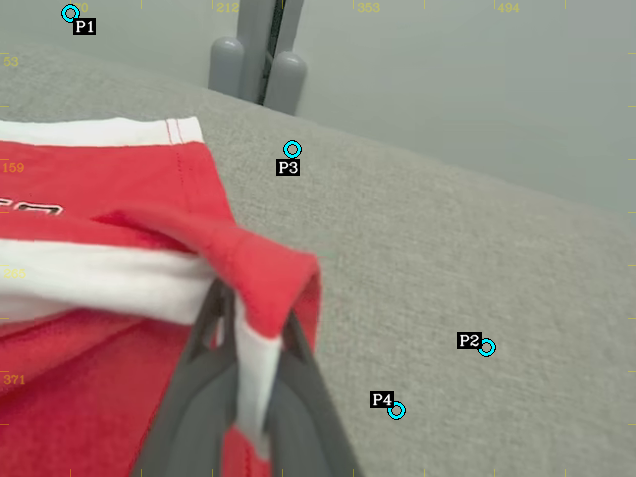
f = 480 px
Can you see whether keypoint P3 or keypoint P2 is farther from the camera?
Keypoint P3.
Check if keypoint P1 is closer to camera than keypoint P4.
No.
